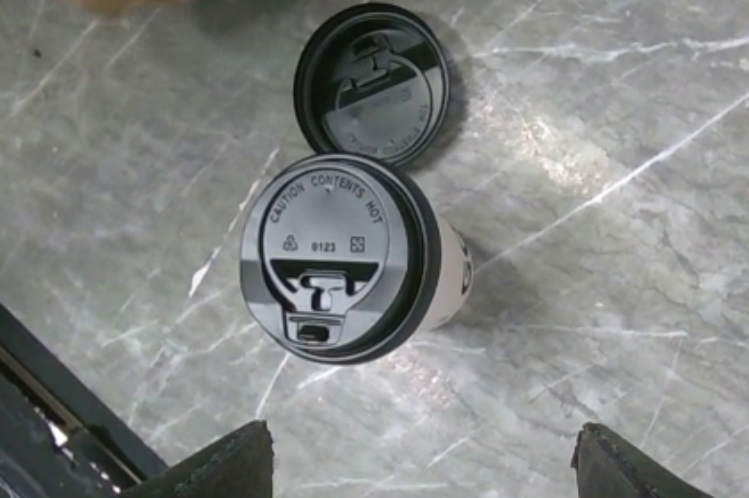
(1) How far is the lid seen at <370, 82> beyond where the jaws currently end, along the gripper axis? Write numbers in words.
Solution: Twenty-nine centimetres
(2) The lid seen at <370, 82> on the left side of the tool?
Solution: Yep
